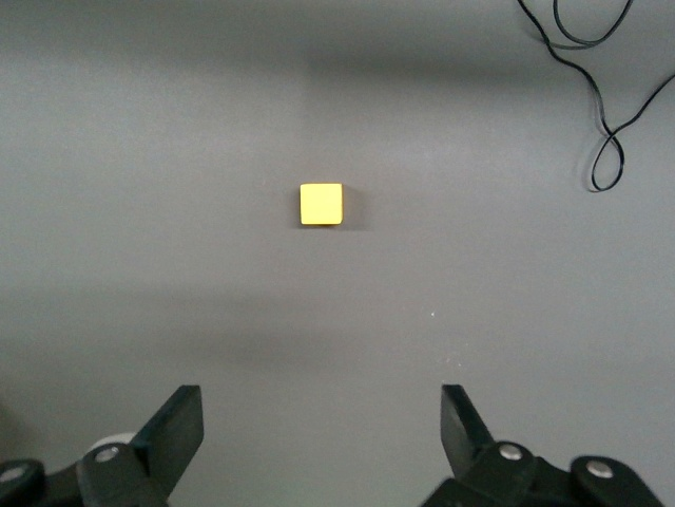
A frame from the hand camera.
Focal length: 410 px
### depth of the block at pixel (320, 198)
roughly 0.507 meters

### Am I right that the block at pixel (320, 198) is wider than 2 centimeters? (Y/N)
Y

